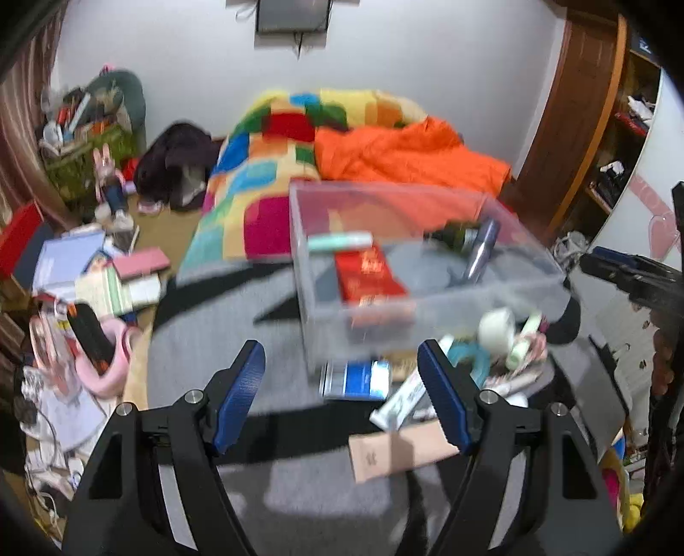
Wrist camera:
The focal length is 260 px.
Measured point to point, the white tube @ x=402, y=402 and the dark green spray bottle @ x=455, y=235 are 21cm apart.
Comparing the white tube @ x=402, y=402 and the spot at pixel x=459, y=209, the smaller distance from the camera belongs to the white tube @ x=402, y=402.
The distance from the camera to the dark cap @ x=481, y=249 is 27cm.
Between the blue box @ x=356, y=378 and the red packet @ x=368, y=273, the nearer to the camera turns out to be the blue box.
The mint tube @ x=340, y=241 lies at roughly 28cm from the camera.
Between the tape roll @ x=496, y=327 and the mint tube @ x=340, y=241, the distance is 18cm.
